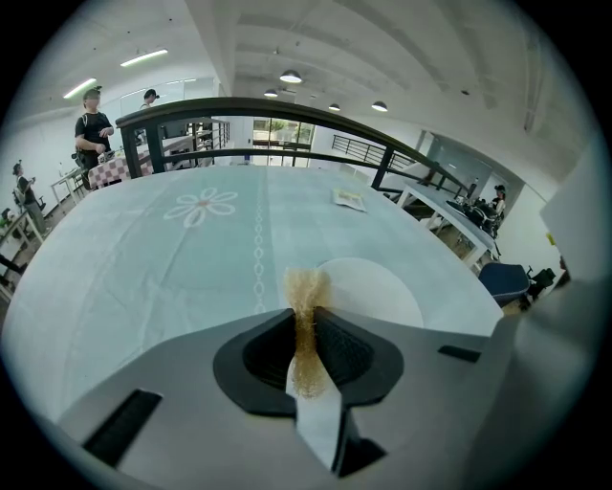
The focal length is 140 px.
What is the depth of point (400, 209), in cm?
41.8
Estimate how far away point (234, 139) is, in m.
4.294
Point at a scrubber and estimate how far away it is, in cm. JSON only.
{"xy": [306, 321], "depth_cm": 10.3}
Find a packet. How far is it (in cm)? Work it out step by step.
Position in the image: (349, 199)
Opposite edges: (332, 195), (363, 203)
Span in pixels = √((363 − 332)² + (203 − 195)²) = 32 px
Real span ≈ 8.7 cm
Depth = focal length × real span / span in pixels = 140 × 8.7 / 32 = 38.1 cm
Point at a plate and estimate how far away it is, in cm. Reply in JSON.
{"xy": [378, 293], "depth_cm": 17.1}
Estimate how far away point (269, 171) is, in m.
0.451
